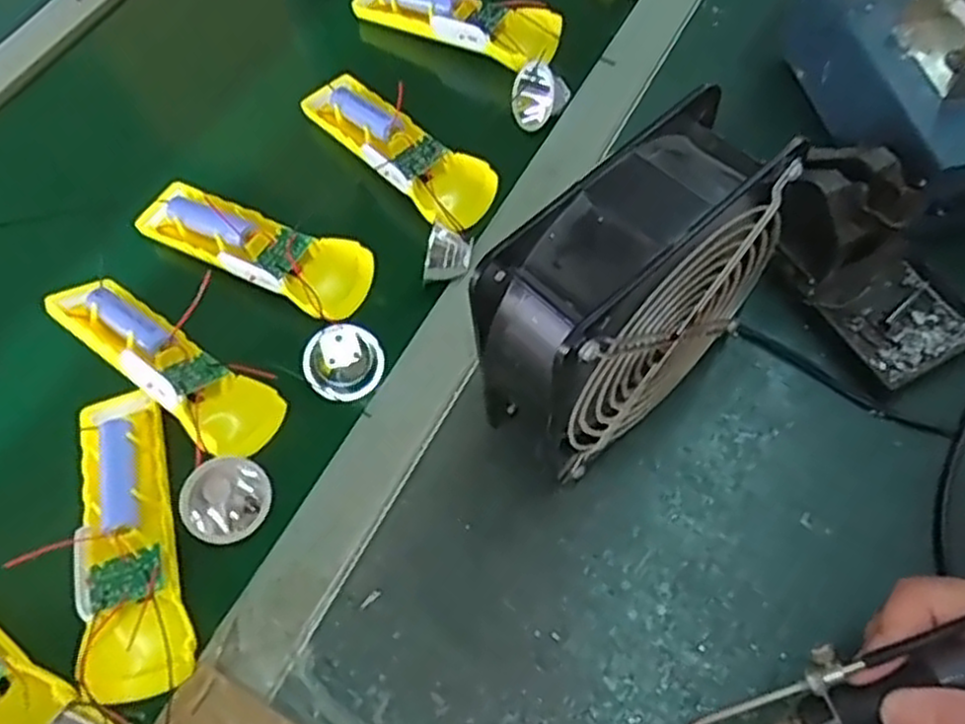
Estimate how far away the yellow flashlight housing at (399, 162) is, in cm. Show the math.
Endpoints: (307, 95), (487, 211)
True size: about 13.9 cm
Size in pixels = sqrt((487 - 307)^2 + (211 - 95)^2) = 214 px
Focal length: about 780 px
Depth = focal length * true size / size in pixels = 780 * 13.9 / 214 = 50.7 cm
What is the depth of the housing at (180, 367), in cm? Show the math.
Endpoints: (50, 294), (269, 440)
True size: about 14.7 cm
Size in pixels = sqrt((269 - 50)^2 + (440 - 294)^2) = 263 px
Depth = focal length * true size / size in pixels = 780 * 14.7 / 263 = 43.6 cm
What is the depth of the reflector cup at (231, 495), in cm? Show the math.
Endpoints: (178, 499), (272, 499)
True size: about 4.9 cm
Size in pixels = 272 - 178 = 94 px
Depth = focal length * true size / size in pixels = 780 * 4.9 / 94 = 40.7 cm
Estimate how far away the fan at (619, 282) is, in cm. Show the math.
Endpoints: (490, 424), (805, 138)
True size: about 19.8 cm
Size in pixels = sqrt((805 - 490)^2 + (424 - 138)^2) = 425 px
Depth = focal length * true size / size in pixels = 780 * 19.8 / 425 = 36.3 cm
